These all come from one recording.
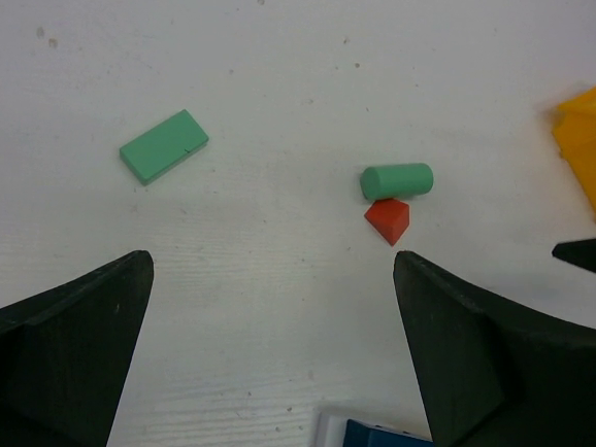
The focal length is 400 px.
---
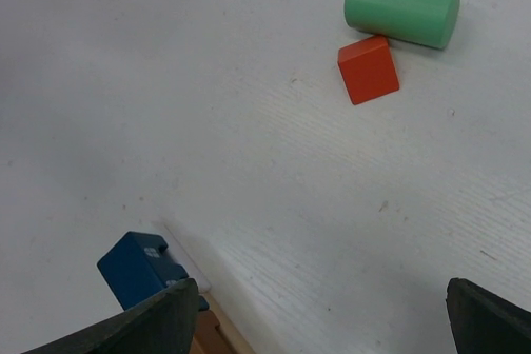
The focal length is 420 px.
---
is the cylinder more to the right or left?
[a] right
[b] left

[a] right

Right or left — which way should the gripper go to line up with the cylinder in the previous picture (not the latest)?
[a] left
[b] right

[b] right

